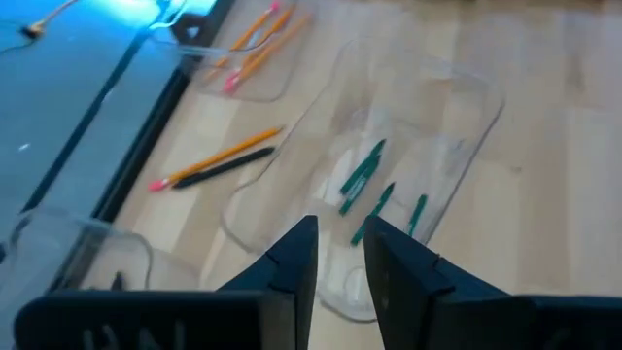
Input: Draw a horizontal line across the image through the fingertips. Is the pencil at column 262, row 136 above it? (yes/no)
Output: yes
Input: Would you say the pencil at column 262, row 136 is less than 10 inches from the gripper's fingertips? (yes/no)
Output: no
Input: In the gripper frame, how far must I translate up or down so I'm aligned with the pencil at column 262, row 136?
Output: down by 1.5 inches
